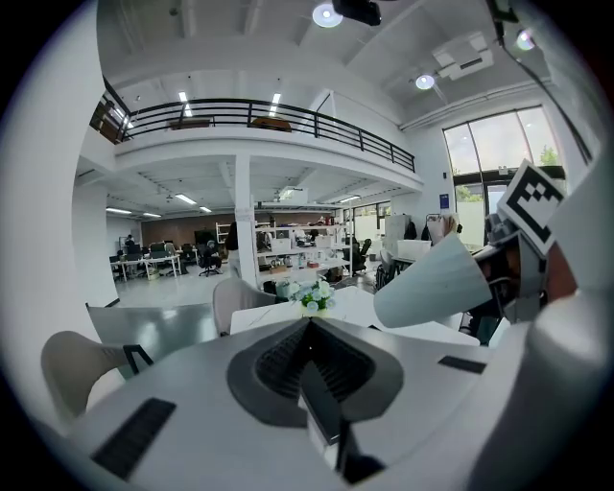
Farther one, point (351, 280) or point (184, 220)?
point (184, 220)
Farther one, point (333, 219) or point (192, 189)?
point (192, 189)
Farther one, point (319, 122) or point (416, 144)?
point (416, 144)
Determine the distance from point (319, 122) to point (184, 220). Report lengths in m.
6.15
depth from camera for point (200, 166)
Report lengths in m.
2.39
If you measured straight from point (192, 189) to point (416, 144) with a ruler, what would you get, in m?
7.57
